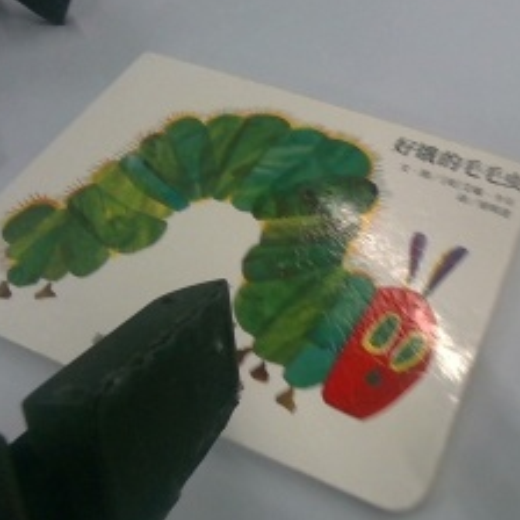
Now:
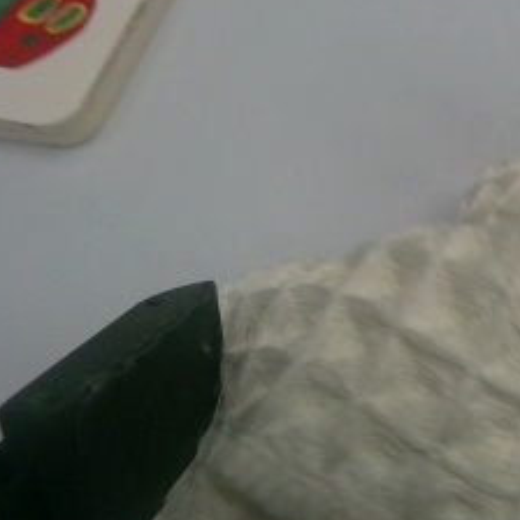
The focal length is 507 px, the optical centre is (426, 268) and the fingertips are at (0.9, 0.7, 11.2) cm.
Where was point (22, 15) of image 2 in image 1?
[365, 341]
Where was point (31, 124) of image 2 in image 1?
[378, 503]
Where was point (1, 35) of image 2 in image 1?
[346, 369]
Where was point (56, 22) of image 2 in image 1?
[399, 355]
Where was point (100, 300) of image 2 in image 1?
out of view
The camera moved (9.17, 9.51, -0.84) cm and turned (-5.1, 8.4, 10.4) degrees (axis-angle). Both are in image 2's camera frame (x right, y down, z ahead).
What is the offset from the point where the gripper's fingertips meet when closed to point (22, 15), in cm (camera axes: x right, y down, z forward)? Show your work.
In image 1: (365, 341)
Lens distortion: small
With the camera's turn undone = (365, 341) rotated by (5.1, -8.4, -10.4) degrees = (300, 314)
Shift in y = 314 − 15 = 299 px
Pixels from centre = 314 − 268 = 46 px
Depth = (focal length × move down − pixels from centre × move ahead) / shift = (507 × 9.51 − 46 × (-0.84)) / 299 = (4821.57 − (-38.64)) / 299 = 4860.21 / 299 = 16.3 cm
Right of the camera ≈ -13.1 cm
Down from the camera ≈ -8.3 cm
From the fingertips = (right, down, depth) − fingertips = (-13.1, -8.3, 16.3) − (0.9, 0.7, 11.2) = (-14.0, -9.0, 5.1) cm
Would the fingertips close on that exact spot? no
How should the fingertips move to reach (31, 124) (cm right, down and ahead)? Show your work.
In image 1: (378, 503)
Lens distortion: small
With the camera's turn undone = (378, 503) rotated by (5.1, -8.4, -10.4) degrees = (344, 465)
Shift in y = 465 − 124 = 341 px
Pixels from centre = 465 − 268 = 197 px
Depth = (focal length × move down − pixels from centre × move ahead) / shift = (507 × 9.51 − 197 × (-0.84)) / 341 = (4821.57 − (-165.48)) / 341 = 4987.05 / 341 = 14.6 cm
Right of the camera = (x − centre x) × depth / focal length = (31 − 426) × 14.6 / 507 = -11.4 cm
Down from the camera = (y − centre y) × depth / focal length = (124 − 268) × 14.6 / 507 = -4.1 cm
From the fingertips = (right, down, depth) − fingertips = (-11.4, -4.1, 14.6) − (0.9, 0.7, 11.2) = (-12.3, -4.8, 3.4) cm
Would the fingertips close on that exact spot? no
